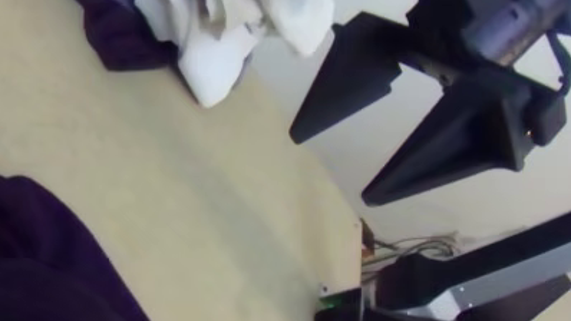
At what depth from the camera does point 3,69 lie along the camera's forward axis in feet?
0.924

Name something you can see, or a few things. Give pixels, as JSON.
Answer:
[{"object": "dark shirt", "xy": [33, 272]}]

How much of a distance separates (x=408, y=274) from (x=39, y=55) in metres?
0.400

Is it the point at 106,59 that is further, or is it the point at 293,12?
the point at 293,12

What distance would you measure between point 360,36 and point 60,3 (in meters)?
0.235

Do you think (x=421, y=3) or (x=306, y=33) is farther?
(x=306, y=33)

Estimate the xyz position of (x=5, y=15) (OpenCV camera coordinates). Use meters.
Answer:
(-0.192, -0.107, 0.297)

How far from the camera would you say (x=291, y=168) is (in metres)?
0.621

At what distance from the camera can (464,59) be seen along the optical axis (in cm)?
25.5

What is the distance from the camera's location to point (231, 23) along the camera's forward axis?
40.8 centimetres

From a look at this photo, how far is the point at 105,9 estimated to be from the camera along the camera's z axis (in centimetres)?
37.6

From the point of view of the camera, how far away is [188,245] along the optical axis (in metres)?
0.383

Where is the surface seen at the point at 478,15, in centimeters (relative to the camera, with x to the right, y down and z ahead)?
(10.3, -7.6, 23.9)

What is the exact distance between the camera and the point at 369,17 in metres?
0.306

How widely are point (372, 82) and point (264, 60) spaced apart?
0.417m

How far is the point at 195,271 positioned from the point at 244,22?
0.221 m

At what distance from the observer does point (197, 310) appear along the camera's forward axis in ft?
1.185

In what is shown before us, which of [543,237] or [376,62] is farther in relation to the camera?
[543,237]
